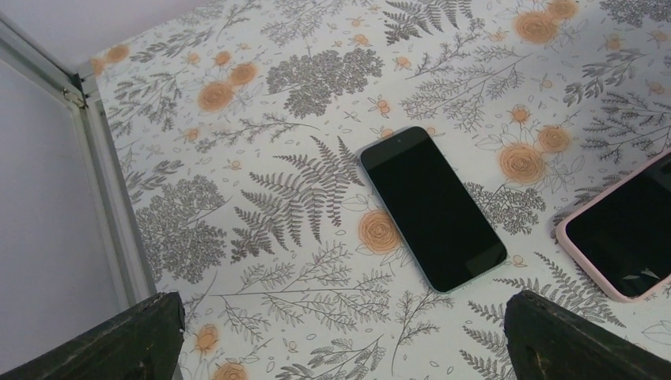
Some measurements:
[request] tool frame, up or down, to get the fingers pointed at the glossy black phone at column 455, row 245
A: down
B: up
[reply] A
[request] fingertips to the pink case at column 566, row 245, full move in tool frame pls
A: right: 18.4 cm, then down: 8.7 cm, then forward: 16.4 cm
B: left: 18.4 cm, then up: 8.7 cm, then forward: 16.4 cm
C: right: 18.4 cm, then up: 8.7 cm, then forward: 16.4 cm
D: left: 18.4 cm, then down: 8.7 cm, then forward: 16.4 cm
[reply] A
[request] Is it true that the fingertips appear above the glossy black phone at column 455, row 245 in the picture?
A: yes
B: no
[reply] B
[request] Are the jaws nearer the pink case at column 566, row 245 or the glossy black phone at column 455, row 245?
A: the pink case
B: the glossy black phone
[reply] B
